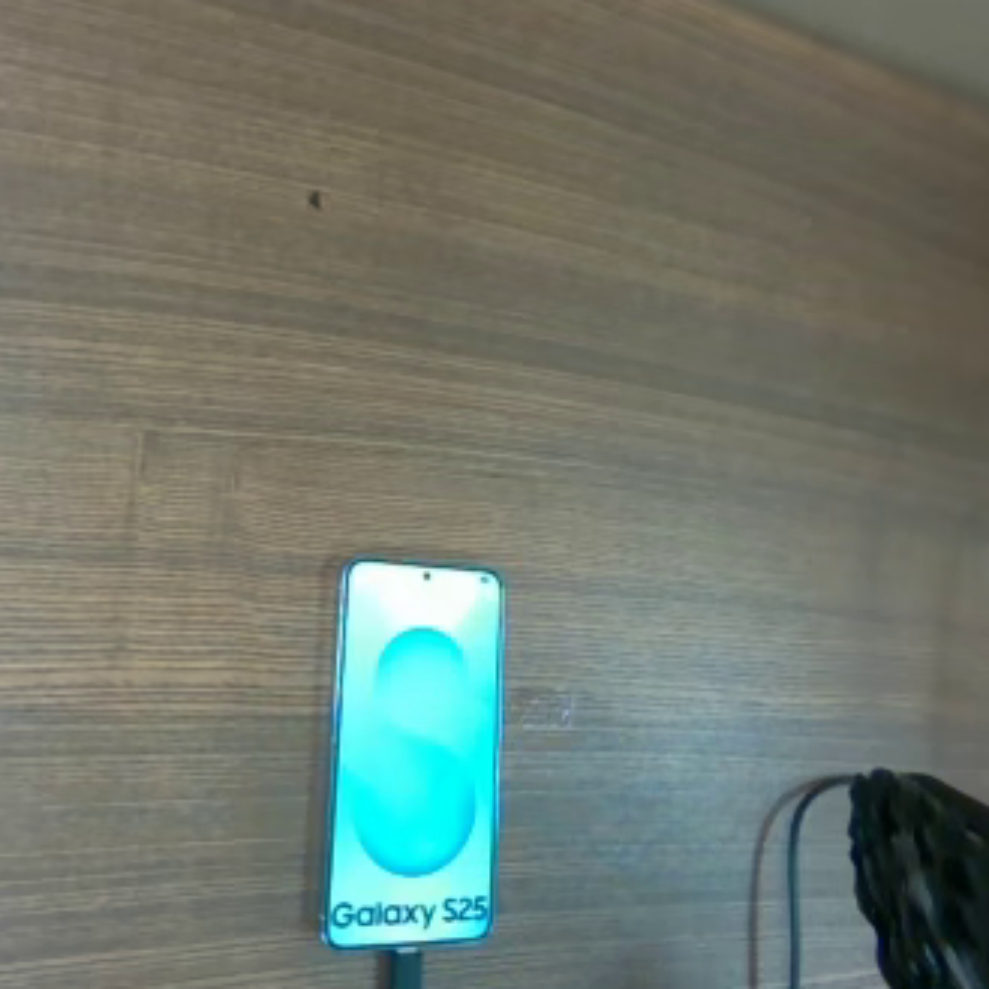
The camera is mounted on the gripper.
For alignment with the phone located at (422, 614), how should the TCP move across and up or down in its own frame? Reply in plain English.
It's 0.002 m left and 0.150 m down.

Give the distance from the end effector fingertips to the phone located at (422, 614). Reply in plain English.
It's 0.295 m.

